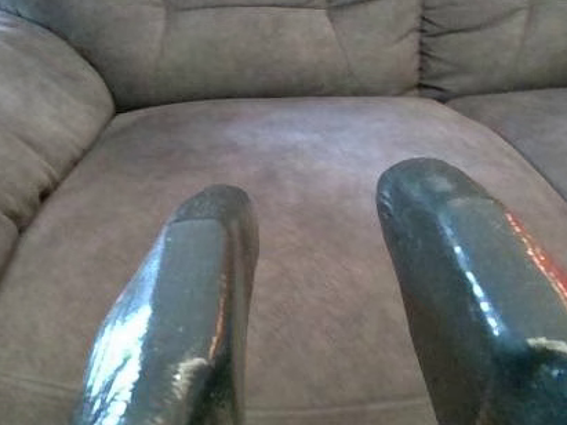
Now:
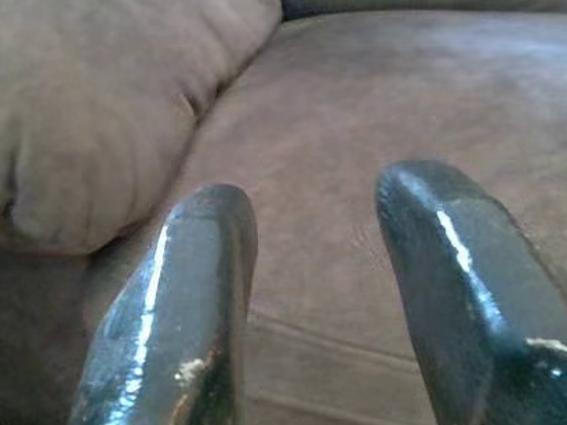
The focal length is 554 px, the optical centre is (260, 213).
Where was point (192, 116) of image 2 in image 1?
[14, 227]
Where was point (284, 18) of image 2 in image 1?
[116, 112]
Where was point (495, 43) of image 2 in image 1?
[273, 136]
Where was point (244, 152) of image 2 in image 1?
[58, 255]
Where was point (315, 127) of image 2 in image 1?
[117, 227]
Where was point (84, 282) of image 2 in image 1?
out of view
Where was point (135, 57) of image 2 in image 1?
out of view
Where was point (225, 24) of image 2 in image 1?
[46, 137]
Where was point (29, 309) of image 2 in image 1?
out of view
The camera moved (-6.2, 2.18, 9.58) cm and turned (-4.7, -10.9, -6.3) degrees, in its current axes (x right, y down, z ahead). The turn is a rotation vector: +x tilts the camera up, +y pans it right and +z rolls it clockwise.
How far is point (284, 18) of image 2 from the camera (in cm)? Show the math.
Same point in image 1: (116, 112)
Lens distortion: small
Corrected for the turn = (116, 112) rotated by (4.7, 10.9, 6.3) degrees = (237, 58)
Shift in x = 237 - 284 = -47 px
Pixels from centre = 237 - 260 = -23 px
Depth = (focal length * move right - pixels from centre * move ahead) / shift = (554 * (-6.2) - (-23) * 9.58) / (-47) = (-3434.8 - (-220.34)) / (-47) = -3214.46 / (-47) = 68.4 cm
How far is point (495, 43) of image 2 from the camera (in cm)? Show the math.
Same point in image 1: (273, 136)
Lens distortion: small
Corrected for the turn = (273, 136) rotated by (4.7, 10.9, 6.3) degrees = (392, 94)
Shift in x = 392 - 495 = -103 px
Pixels from centre = 392 - 260 = 132 px
Depth = (focal length * move right - pixels from centre * move ahead) / shift = (554 * (-6.2) - 132 * 9.58) / (-103) = (-3434.8 - 1264.56) / (-103) = -4699.36 / (-103) = 45.6 cm
